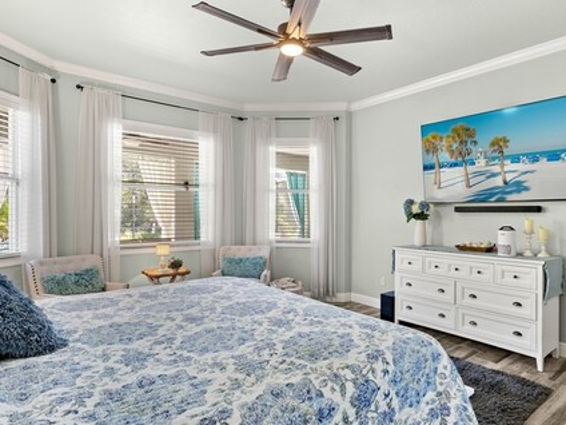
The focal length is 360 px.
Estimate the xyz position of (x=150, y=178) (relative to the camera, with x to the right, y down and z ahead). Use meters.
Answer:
(-1.58, -0.41, 4.68)

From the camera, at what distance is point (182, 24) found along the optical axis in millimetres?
3096

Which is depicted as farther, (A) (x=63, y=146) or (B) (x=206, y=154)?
(B) (x=206, y=154)

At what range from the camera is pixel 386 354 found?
54.4 inches

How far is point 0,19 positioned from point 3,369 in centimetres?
307

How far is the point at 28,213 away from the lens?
3.77m

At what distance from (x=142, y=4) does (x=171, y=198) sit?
242 centimetres

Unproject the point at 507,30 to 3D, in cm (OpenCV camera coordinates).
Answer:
(189, -153, 286)

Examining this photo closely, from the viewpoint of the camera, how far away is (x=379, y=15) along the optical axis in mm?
2754

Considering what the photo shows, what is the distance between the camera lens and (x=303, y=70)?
3901 mm

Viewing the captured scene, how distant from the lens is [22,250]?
3.76 m

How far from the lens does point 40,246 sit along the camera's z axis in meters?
3.80

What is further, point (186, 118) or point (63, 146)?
point (186, 118)

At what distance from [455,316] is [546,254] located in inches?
38.6

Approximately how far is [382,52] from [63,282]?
3683 millimetres

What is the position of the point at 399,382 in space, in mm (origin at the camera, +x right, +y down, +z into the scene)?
(461, 665, 1357)

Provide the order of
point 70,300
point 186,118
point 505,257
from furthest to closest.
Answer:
point 186,118
point 505,257
point 70,300

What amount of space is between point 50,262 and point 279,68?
111 inches

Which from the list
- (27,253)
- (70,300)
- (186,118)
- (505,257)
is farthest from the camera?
(186,118)

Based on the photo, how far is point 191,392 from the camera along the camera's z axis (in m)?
1.15

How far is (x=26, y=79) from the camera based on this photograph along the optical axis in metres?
3.75

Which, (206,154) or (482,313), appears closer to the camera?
(482,313)

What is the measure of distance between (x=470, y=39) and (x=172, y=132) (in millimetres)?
3492
